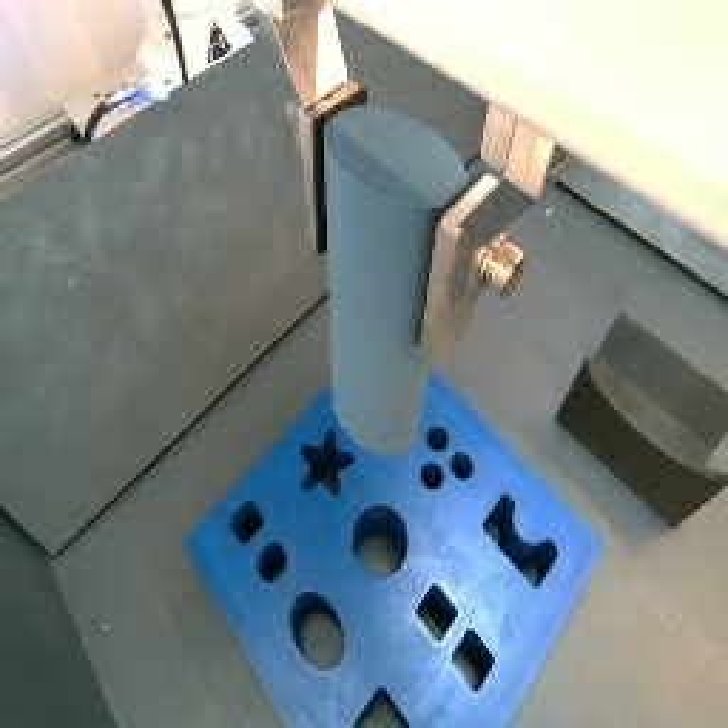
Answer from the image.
Prompt: How far away from the viewer does the big blue block at pixel x=482, y=592 sit?
Response: 320 millimeters, roughly.

Prompt: How far away from the viewer does the spot at pixel x=285, y=308 sit?
Response: 485 millimeters, roughly.

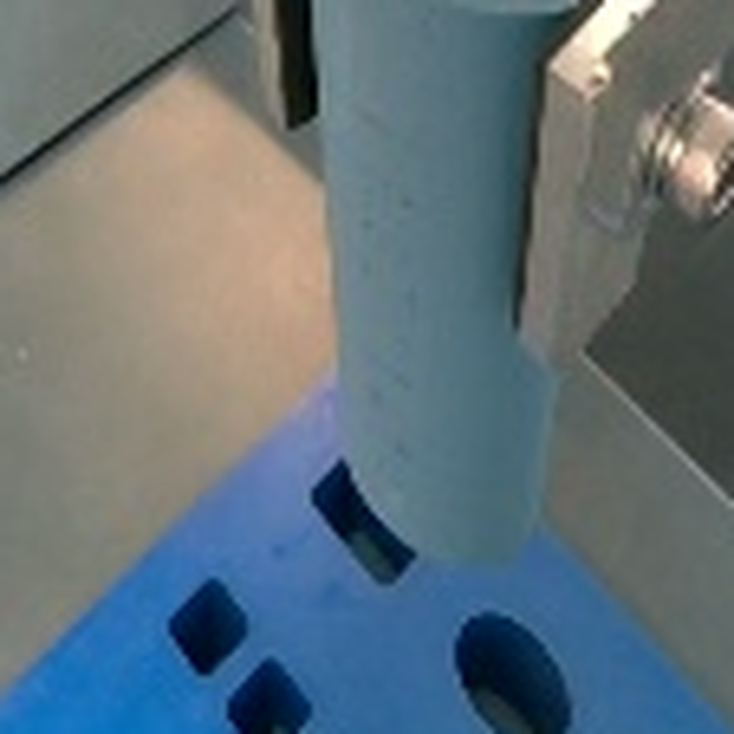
Prompt: How far away from the viewer does the spot at pixel x=9, y=386 sit?
Response: 469 millimeters, roughly.

Prompt: How far away from the viewer does the spot at pixel x=620, y=256 sit?
Response: 132 millimeters, roughly.

